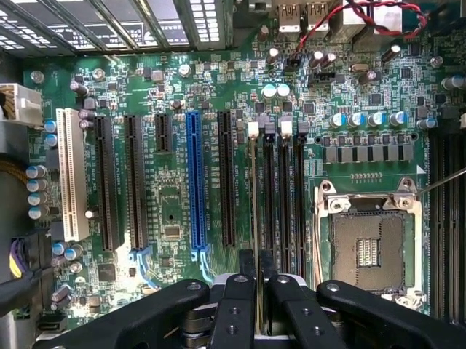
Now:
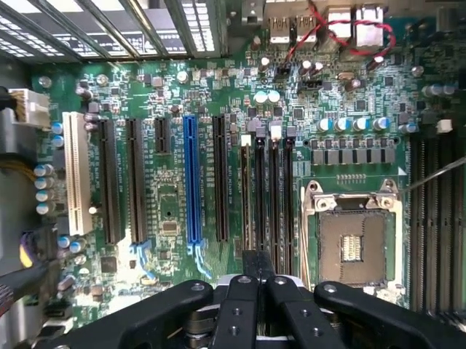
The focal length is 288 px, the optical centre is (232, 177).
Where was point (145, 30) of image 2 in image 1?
[146, 20]
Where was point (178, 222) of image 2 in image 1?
[181, 226]
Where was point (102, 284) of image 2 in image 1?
[99, 294]
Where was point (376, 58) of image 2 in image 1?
[393, 47]
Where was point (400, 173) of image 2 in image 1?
[418, 171]
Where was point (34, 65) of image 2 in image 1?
[25, 59]
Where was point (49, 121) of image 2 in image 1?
[42, 119]
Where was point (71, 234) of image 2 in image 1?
[66, 240]
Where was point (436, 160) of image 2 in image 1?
[458, 157]
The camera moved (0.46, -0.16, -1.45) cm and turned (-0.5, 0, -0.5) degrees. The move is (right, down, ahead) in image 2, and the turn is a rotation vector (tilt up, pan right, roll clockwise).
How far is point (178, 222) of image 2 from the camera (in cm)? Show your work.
In image 1: (181, 226)
Lens distortion: small
Without the rotation = (181, 226) rotated by (0.5, 0, 0.5) degrees = (181, 223)
Disparity in x = 181 - 178 = 3 px, too small to triangulate
Depth by eye ≈ 21.1 cm
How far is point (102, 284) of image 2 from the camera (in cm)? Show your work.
In image 1: (99, 294)
Lens distortion: small
Without the rotation = (99, 294) rotated by (0.5, 0, 0.5) degrees = (98, 290)
Disparity in y = 290 - 284 = 6 px, too small to triangulate
Depth by eye ≈ 21.3 cm
